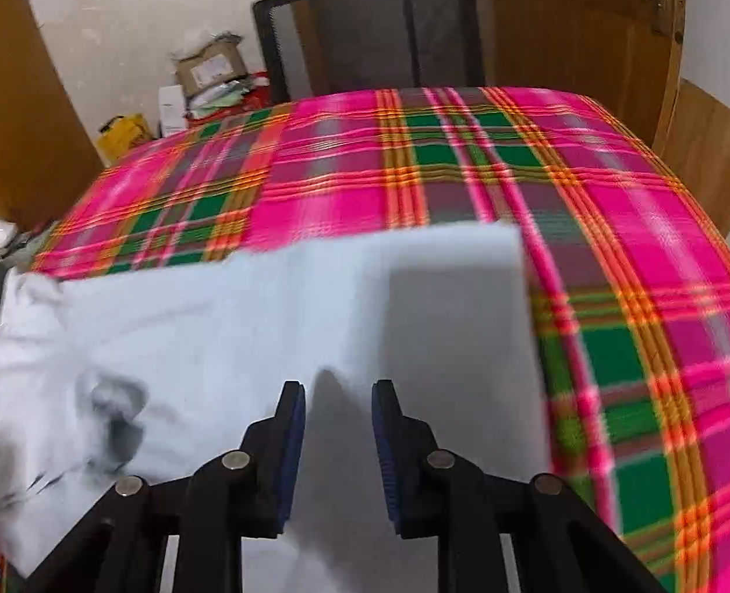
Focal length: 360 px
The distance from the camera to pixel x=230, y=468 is 72 mm.
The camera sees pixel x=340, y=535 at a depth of 113 mm.
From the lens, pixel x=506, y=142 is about 297 mm away.
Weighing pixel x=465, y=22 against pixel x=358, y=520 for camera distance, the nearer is pixel x=358, y=520.
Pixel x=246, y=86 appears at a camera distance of 945 mm.
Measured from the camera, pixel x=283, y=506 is 71 mm away.
